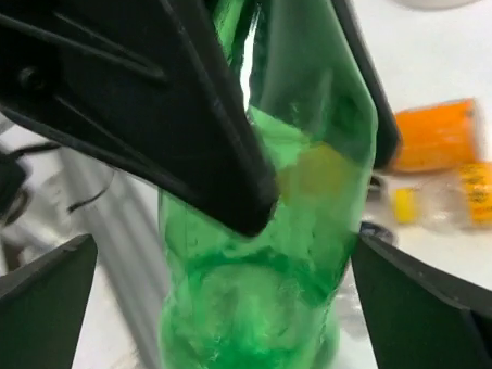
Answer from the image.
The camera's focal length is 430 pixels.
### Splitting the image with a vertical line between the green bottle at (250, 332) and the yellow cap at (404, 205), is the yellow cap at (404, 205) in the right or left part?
Right.

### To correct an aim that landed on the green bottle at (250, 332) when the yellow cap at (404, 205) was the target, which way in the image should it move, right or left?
Right.

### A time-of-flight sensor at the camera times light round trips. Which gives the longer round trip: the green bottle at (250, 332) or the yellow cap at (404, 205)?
The yellow cap.

